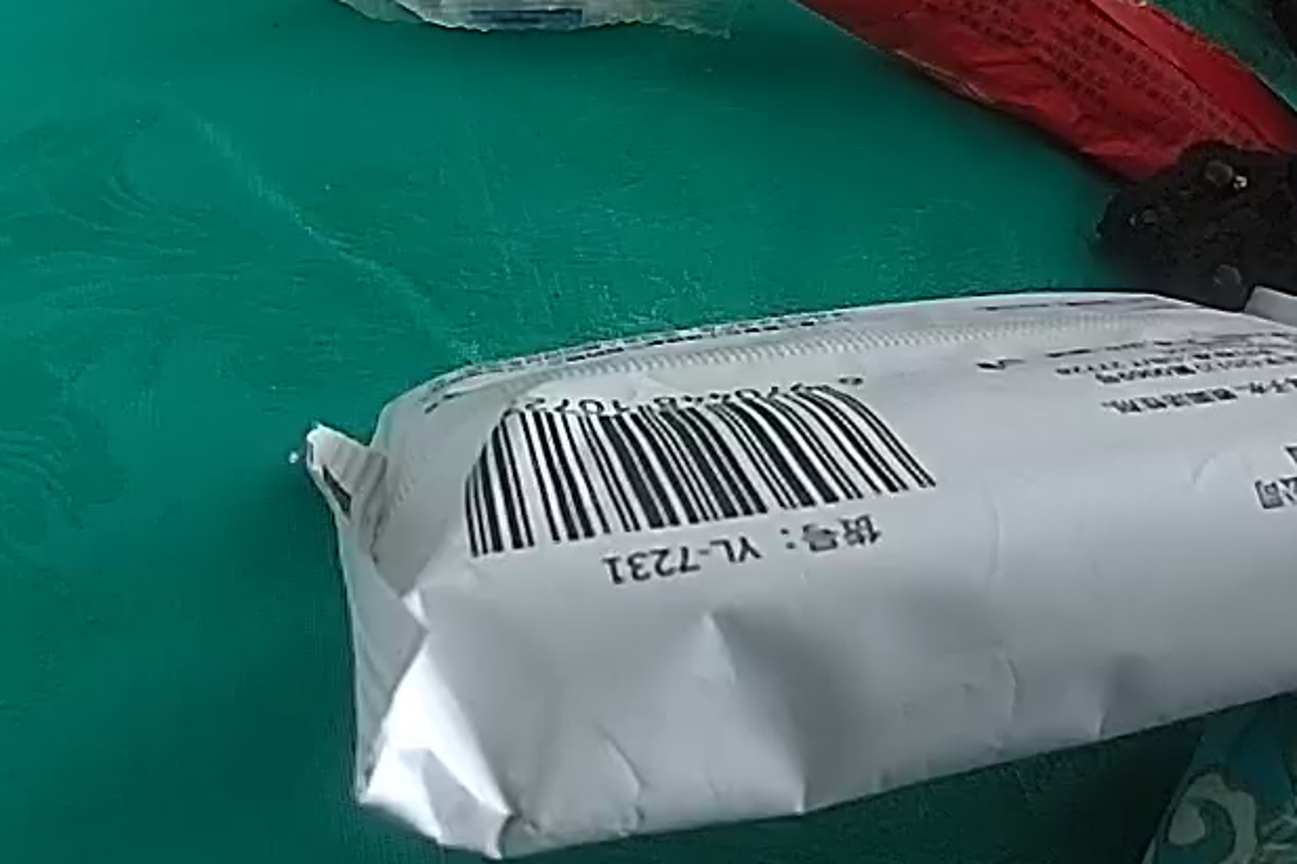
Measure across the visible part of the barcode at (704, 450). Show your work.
Real size ≈ 3.1 cm
Opposite edges: (467, 484), (885, 425)
Size in the image = sqrt((885 - 467)^2 + (484 - 425)^2) = 422 px
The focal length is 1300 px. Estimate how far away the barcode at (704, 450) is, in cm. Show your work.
Distance from the camera = focal length * real size / size in the image = 1300 * 3.1 / 422 = 9.5 cm
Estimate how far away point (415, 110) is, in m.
0.205
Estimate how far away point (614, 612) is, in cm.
8.3
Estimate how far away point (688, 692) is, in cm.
8.2
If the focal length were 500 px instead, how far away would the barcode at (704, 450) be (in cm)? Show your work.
Distance from the camera = focal length * real size / size in the image = 500 * 3.1 / 422 = 3.7 cm
